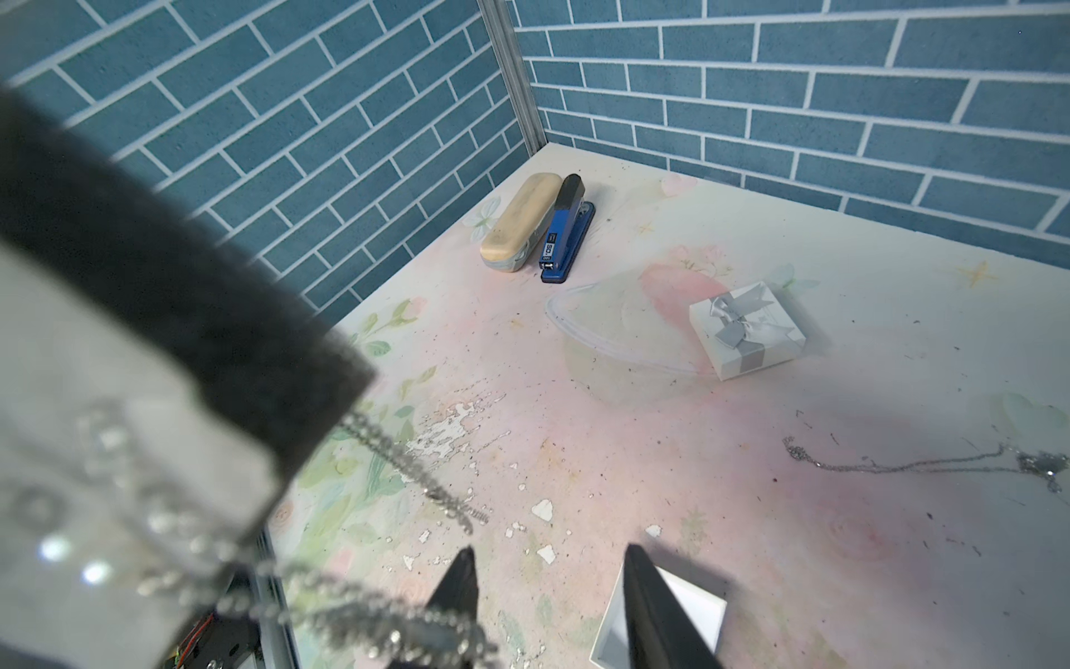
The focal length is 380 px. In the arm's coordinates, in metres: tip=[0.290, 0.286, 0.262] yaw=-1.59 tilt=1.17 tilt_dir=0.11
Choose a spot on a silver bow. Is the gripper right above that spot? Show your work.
Silver bow: at (747, 330)
Spot straight below the gripper: (542, 561)
Offset right in the image ≈ 0.138 m
Offset up in the image ≈ 0.219 m
Image right, in the arm's axes = (cos(yaw), sin(yaw)) = (cos(-1.59), sin(-1.59)) = (-0.019, -1.000)
Image up, in the arm's axes = (-sin(yaw), cos(yaw)) = (1.000, -0.019)
Move = offset right × image right + offset up × image up = 0.138 × (-0.019, -1.000) + 0.219 × (1.000, -0.019) = (0.216, -0.142) m
Goal = tip + move = (0.290, 0.286) + (0.216, -0.142) = (0.506, 0.144) m
Length of the move = √(0.216² + (-0.142)²) = 0.258 m
Lined up (within 0.02 m)? 0.258 ≥ 0.02, so no
